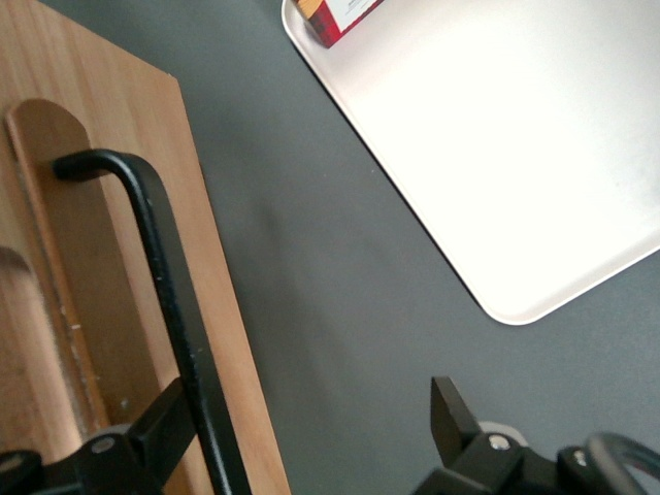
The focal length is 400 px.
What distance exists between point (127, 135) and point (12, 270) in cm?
9.7

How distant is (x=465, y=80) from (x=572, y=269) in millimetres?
196

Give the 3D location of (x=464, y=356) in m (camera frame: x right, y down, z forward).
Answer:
(0.127, 0.107, 0.389)

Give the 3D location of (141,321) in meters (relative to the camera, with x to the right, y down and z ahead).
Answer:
(-0.081, 0.031, 0.167)

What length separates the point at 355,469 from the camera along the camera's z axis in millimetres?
429

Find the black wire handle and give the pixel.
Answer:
(164,299)

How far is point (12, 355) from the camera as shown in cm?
12.9

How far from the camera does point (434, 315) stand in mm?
389

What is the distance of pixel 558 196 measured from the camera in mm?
352

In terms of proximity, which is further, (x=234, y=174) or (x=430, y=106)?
(x=234, y=174)

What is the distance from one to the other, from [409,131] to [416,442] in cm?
31.4

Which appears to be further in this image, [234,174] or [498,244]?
[234,174]

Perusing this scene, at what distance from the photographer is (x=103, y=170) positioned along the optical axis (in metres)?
0.137

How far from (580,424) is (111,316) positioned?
417 mm

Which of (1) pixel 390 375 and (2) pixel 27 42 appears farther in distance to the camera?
(1) pixel 390 375

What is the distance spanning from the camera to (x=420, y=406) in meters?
0.405

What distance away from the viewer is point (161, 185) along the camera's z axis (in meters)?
0.144

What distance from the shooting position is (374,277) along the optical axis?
1.297 ft
